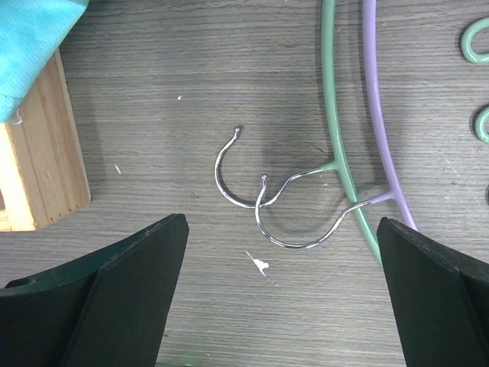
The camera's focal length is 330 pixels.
Which direction and how far sideways to align the fingertips with the teal cloth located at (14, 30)? I need it in centimetres. Roughly is fine. Number only. Positive means right.
-13
remaining TCP advance to the teal cloth? I need it in centimetres. Roughly is fine. Number only.
8
